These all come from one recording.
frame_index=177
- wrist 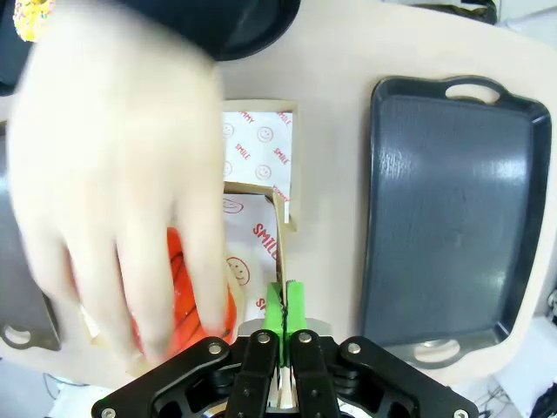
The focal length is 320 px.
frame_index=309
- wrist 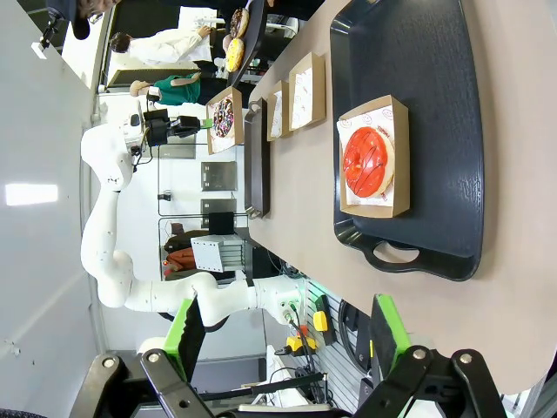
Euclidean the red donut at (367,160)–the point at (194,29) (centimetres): 236.3
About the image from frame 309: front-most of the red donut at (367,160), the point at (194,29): red donut at (367,160)
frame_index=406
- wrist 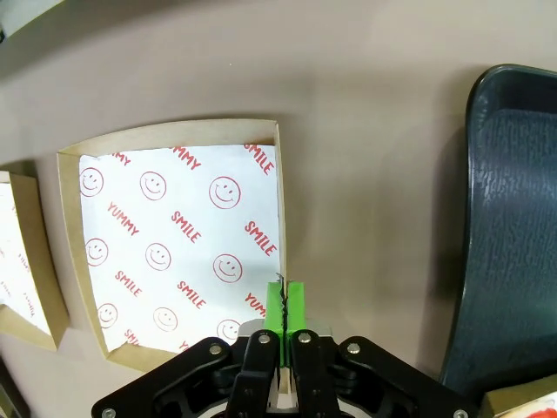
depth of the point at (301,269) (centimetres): 17.3
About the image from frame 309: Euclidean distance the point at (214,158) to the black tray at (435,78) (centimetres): 441.3
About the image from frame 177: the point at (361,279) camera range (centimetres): 40.3
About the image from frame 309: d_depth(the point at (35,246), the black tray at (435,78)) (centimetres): 202.5
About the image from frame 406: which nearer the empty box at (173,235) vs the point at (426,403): point at (426,403)
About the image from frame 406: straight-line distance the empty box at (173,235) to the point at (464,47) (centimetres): 19.5
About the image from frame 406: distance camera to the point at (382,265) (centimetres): 16.5
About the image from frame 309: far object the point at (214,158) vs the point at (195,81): point at (214,158)
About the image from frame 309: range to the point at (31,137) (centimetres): 226.0
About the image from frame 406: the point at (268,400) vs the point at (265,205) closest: point at (268,400)
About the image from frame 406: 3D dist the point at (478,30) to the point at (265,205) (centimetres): 15.6
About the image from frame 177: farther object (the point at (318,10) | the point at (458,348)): point at (458,348)
